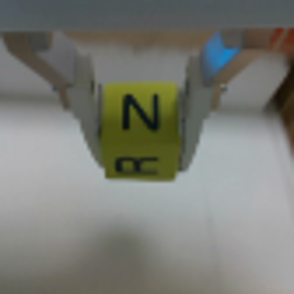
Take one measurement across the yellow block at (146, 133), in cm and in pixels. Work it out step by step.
Physical size ≈ 3.3 cm
Endpoints: (103, 133), (176, 133)
Size in the image = 176 − 103 = 73 px
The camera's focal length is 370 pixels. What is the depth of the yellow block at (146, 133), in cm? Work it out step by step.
Distance = focal length × physical size ÷ size in the image = 370 × 3.3 ÷ 73 = 16.7 cm
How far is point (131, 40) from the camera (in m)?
0.252
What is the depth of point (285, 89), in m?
0.311
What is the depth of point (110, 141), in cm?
16.4
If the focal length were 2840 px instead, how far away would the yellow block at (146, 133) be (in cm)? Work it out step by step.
Distance = focal length × physical size ÷ size in the image = 2840 × 3.3 ÷ 73 = 128.4 cm
